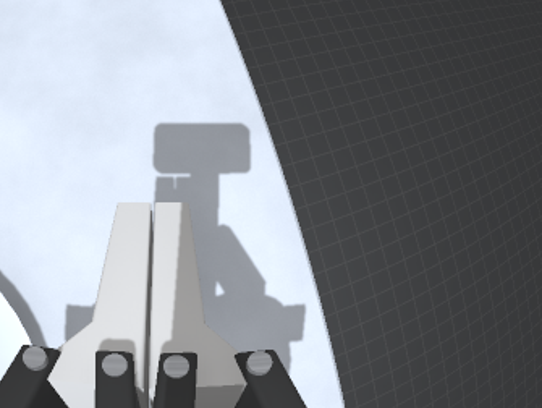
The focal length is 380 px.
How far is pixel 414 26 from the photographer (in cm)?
106.7

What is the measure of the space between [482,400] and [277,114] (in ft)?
3.41

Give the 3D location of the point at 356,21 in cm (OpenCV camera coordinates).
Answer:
(27.3, -50.8, 101.6)

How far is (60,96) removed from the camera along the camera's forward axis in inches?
7.27

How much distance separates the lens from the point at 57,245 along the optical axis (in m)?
0.17

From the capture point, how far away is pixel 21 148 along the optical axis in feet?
0.58

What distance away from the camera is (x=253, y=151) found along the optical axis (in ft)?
0.68

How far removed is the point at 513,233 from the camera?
103.9cm

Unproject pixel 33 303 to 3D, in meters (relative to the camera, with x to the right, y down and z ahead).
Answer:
(-0.118, 0.058, 0.168)

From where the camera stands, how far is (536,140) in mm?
1124

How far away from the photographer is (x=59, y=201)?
178mm

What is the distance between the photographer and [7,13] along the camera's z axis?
182mm

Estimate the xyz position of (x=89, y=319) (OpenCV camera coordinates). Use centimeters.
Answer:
(-8.7, 6.3, 17.4)
